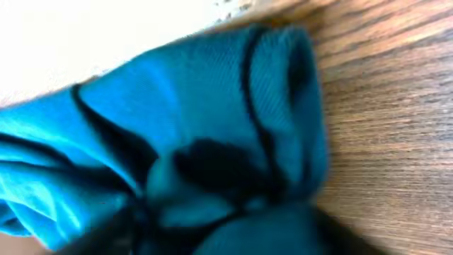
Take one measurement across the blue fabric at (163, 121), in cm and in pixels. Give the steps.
Real span ≈ 6.9 cm
Edges: (163, 46), (163, 227)
Span in the image = 227 - 46 = 181 px
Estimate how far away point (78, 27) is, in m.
0.105
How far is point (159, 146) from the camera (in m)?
0.106
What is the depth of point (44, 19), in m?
0.112
